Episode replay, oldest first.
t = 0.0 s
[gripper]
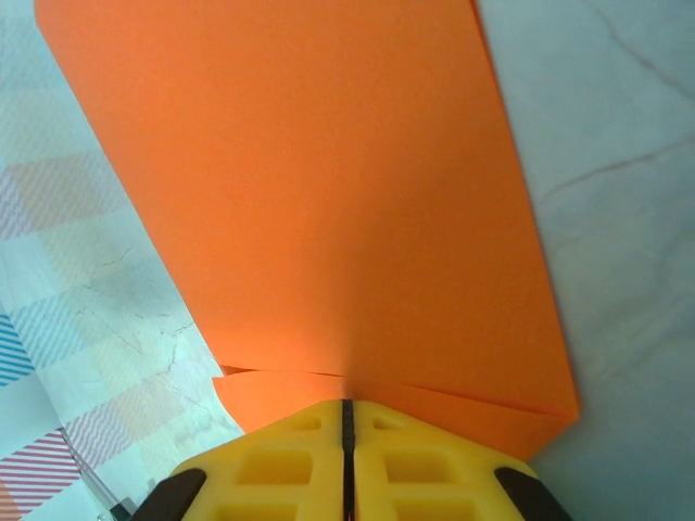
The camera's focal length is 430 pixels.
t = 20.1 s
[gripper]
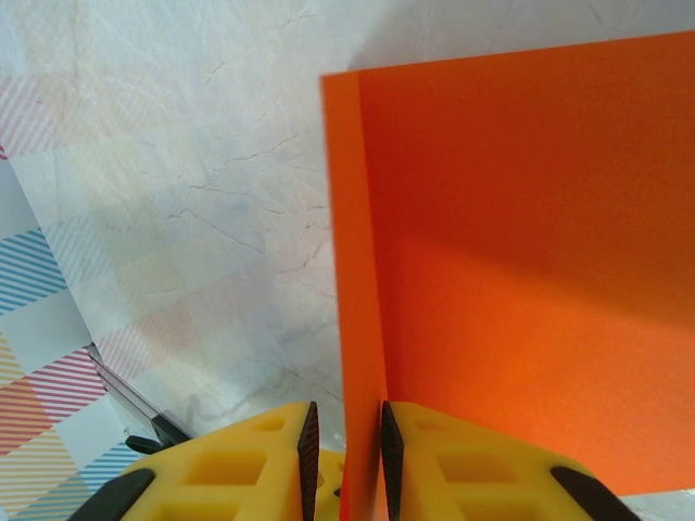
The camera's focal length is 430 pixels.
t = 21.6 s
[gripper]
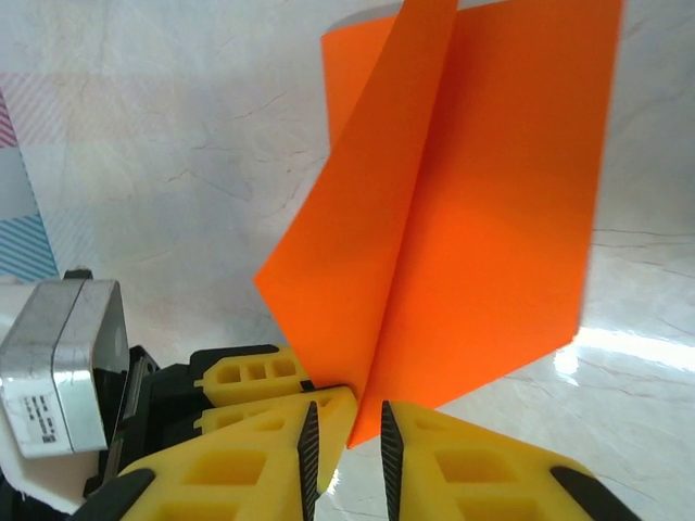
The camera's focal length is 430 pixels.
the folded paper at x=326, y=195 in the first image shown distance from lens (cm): 7
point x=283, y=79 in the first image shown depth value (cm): 7
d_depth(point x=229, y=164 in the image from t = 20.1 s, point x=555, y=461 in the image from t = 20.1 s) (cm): 12
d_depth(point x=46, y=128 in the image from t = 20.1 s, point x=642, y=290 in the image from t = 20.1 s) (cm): 23
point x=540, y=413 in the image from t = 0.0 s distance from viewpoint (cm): 6
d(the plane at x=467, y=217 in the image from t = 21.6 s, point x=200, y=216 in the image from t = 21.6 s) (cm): 18
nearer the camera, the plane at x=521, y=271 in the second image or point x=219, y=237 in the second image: plane at x=521, y=271 in the second image
